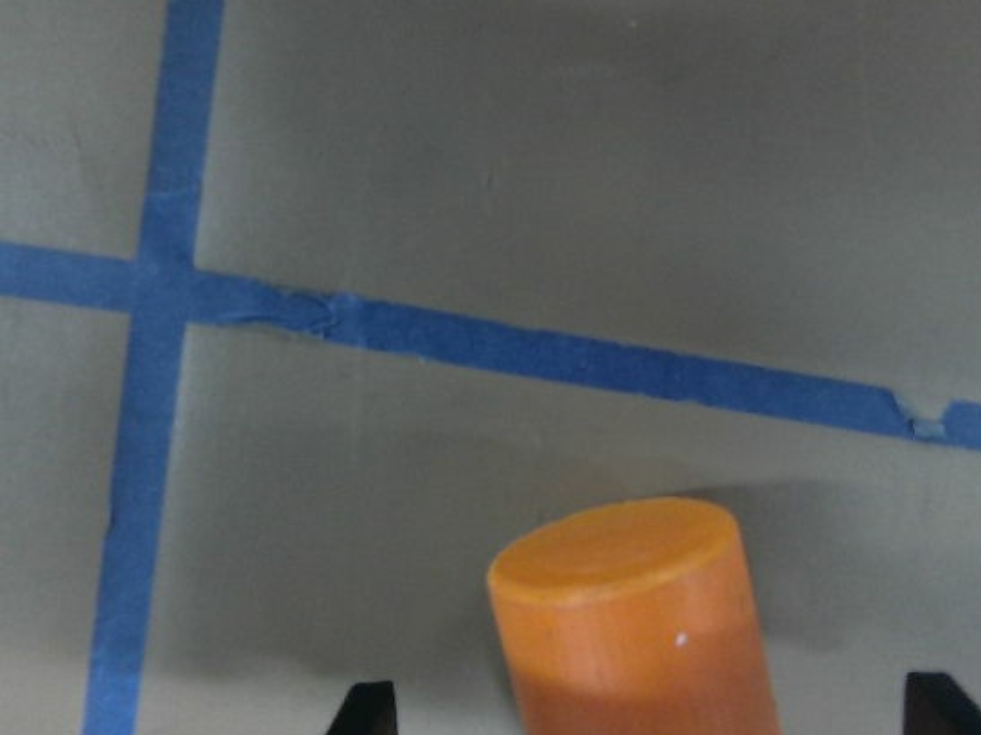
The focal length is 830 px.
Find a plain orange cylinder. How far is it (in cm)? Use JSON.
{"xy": [623, 603], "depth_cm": 13.4}
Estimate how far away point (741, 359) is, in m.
0.171
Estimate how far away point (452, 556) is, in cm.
16.9
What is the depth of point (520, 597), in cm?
14.1
